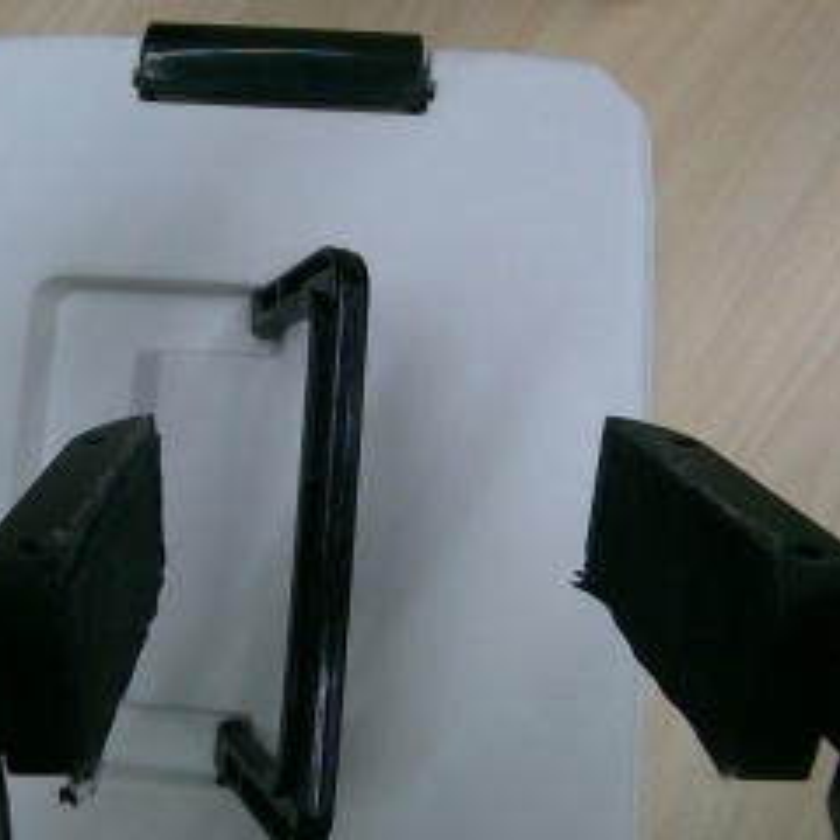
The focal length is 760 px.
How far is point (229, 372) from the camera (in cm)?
17.5
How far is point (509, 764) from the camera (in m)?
0.16
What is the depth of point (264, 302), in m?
0.17
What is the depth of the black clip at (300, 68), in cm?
17.8
